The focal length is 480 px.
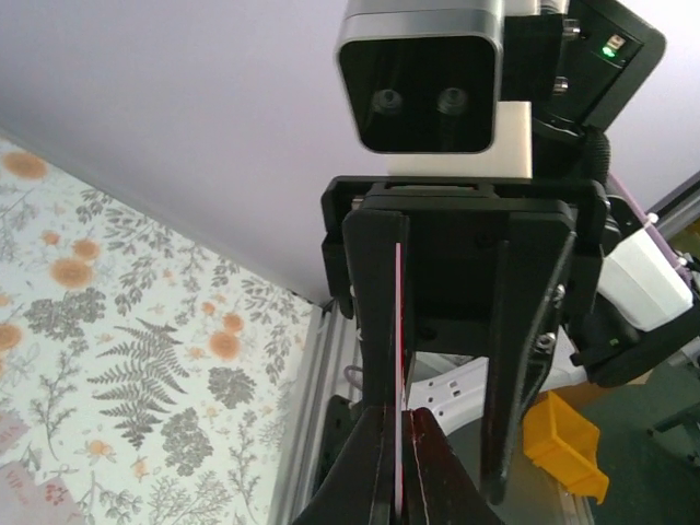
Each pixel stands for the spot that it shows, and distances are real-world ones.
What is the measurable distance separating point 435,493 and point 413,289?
112 millimetres

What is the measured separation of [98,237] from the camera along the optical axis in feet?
2.07

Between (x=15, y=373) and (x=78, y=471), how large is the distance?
0.11m

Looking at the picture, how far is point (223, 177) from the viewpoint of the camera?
719 millimetres

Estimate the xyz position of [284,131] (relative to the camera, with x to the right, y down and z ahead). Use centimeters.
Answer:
(-8.8, -18.1, 66.4)

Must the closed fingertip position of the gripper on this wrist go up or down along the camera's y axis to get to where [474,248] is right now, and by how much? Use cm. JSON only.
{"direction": "up", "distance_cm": 3.9}

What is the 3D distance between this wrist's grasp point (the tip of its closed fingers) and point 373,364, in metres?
0.04

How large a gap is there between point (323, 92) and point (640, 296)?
1.484ft

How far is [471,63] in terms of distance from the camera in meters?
0.12

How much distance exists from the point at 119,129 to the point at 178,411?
1.320 ft

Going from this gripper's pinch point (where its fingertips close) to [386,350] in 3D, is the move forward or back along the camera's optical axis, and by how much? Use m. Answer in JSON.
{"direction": "forward", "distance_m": 0.035}

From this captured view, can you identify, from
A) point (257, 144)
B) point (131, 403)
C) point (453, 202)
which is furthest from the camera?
point (257, 144)

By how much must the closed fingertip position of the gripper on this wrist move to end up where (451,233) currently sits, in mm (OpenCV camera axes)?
(23, -44, 58)

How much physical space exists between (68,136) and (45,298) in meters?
0.28

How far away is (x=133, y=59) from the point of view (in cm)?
62.7

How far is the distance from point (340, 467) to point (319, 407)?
0.62 meters

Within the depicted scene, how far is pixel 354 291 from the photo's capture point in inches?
5.48

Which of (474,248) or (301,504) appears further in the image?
(301,504)

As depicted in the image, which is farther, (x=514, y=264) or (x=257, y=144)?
(x=257, y=144)

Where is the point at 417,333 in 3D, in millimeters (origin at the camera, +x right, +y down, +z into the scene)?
(26, 27, 180)

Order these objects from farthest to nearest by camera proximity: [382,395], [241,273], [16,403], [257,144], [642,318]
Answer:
[241,273]
[257,144]
[16,403]
[642,318]
[382,395]

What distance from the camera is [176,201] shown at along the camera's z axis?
74.3 centimetres

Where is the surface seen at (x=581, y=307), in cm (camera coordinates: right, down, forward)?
(9.2, 1.8, 18.0)

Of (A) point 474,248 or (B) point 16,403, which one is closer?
(A) point 474,248

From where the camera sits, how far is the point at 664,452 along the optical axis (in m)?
2.86

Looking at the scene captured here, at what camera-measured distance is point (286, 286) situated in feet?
2.55

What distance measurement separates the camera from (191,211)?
75.0 centimetres
